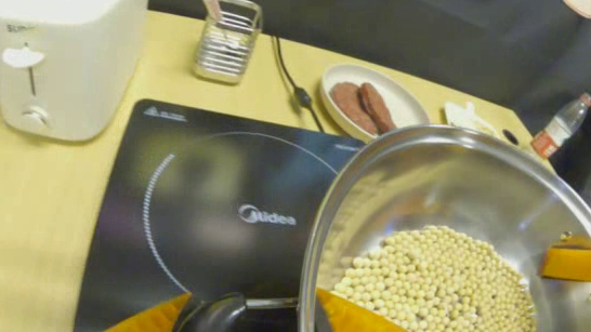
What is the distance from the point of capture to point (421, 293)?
8.33 inches

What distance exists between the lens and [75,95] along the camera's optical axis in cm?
28.8

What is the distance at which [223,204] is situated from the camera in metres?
0.315

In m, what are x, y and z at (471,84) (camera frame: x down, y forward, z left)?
(-0.257, 0.924, -0.539)

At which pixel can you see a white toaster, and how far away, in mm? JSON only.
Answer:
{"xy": [66, 43], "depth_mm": 237}

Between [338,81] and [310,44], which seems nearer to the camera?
[338,81]

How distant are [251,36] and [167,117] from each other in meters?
0.203

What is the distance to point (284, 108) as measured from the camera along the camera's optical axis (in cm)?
53.4

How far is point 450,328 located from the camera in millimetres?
196

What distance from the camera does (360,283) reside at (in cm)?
20.7

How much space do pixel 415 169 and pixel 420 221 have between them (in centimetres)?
5.3

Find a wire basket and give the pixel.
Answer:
[226, 41]

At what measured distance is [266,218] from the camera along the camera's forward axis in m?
0.324

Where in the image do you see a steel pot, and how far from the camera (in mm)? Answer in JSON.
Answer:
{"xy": [461, 184], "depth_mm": 254}

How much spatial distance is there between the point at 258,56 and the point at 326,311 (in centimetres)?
57.8

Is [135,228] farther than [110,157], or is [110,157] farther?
[110,157]

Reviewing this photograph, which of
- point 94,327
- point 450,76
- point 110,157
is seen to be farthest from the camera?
point 450,76

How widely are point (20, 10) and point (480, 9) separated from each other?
0.925 meters

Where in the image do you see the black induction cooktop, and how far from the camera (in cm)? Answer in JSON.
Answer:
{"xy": [211, 206], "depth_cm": 31.0}

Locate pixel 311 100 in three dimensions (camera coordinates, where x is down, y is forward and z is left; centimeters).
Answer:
(-11.4, 52.3, -2.5)

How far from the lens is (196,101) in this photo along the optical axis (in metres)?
0.473
